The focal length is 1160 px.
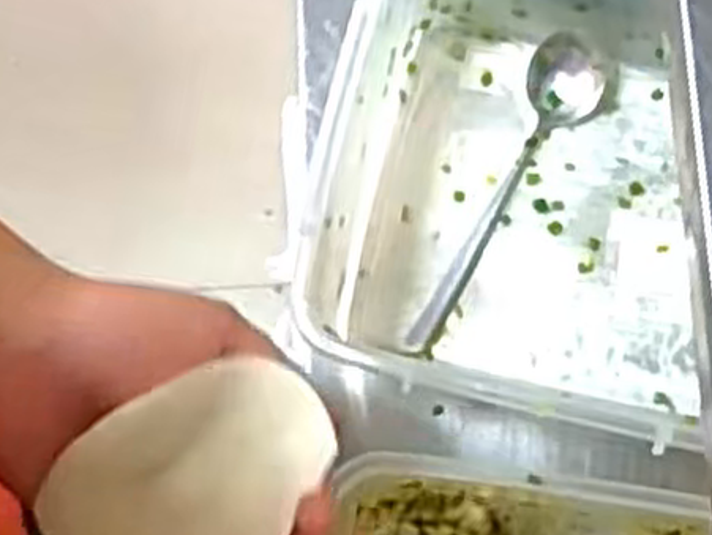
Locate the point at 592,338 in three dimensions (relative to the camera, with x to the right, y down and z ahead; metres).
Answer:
(0.129, 0.039, 0.624)

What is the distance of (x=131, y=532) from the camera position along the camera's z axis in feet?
1.399

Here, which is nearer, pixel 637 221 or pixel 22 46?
pixel 637 221

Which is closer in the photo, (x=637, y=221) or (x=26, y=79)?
(x=637, y=221)

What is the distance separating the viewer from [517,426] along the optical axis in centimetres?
62.3

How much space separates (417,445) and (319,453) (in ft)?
0.647

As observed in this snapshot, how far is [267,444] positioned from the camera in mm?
433

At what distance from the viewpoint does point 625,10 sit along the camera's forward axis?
0.615m

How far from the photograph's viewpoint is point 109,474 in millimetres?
419

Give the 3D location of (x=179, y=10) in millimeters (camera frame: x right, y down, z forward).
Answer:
(-233, -342, 1561)

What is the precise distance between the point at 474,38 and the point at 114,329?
333mm

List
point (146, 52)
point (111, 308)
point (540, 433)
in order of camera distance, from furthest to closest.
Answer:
point (146, 52) → point (540, 433) → point (111, 308)

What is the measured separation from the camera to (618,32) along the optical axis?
2.090ft

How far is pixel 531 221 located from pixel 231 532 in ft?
0.904

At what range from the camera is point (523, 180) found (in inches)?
25.28

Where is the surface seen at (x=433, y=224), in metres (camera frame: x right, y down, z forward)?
(0.043, -0.024, 0.648)

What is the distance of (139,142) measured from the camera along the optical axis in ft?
5.001

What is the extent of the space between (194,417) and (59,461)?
0.152 ft

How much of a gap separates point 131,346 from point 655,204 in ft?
1.101

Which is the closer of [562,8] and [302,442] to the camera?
[302,442]

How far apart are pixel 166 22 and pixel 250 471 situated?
47.83 inches

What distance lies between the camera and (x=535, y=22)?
2.111 feet

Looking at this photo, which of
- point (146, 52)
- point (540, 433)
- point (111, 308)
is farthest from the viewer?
point (146, 52)
